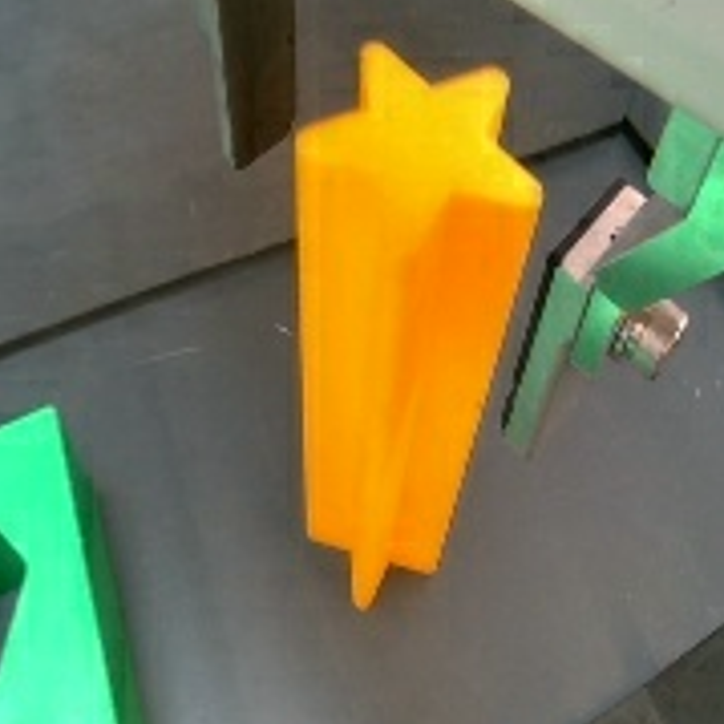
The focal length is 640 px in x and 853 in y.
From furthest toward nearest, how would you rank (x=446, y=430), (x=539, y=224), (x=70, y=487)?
(x=539, y=224) > (x=70, y=487) > (x=446, y=430)

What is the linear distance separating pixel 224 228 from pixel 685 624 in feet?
0.79

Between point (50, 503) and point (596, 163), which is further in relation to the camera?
point (596, 163)

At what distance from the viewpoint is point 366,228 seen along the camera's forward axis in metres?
0.14

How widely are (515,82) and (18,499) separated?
0.949 ft

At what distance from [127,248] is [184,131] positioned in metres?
0.05

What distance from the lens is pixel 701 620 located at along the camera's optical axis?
0.25m

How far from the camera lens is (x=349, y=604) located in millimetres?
245

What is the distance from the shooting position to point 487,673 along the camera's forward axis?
236mm

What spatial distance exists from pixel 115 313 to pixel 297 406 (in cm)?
9.7

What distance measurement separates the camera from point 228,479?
266 mm

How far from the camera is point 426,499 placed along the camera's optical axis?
216 mm

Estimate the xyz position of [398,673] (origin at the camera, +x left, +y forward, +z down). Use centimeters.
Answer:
(-1.4, 23.4, 8.7)

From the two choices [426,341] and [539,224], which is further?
[539,224]

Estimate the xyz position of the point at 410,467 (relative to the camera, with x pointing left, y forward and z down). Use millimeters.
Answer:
(-15, 204, 25)

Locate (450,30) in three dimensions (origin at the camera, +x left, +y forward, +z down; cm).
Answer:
(-4.6, 33.5, -13.0)

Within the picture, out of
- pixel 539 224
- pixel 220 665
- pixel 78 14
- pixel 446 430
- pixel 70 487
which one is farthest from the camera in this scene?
pixel 539 224

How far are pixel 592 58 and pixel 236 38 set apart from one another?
0.29 meters

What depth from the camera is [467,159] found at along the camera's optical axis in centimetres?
13.8

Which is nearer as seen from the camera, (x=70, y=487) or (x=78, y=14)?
(x=70, y=487)

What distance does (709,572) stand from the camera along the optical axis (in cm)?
26.0

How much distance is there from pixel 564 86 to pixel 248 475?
24.3 cm

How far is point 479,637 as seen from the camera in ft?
0.79
